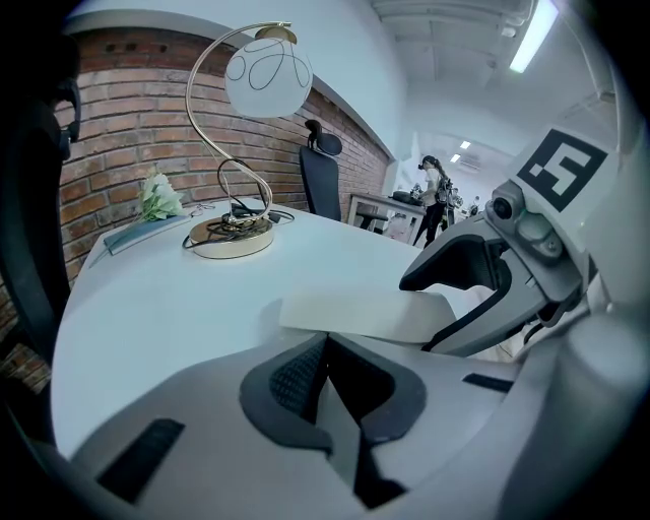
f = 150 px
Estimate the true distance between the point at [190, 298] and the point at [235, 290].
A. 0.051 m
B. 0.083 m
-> A
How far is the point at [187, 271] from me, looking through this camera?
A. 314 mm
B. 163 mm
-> B
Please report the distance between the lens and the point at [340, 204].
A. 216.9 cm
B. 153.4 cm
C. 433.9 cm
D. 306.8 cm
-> B
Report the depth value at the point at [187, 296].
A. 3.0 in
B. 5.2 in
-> B
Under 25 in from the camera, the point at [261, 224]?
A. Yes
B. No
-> A
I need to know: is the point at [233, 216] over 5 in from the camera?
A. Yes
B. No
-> A
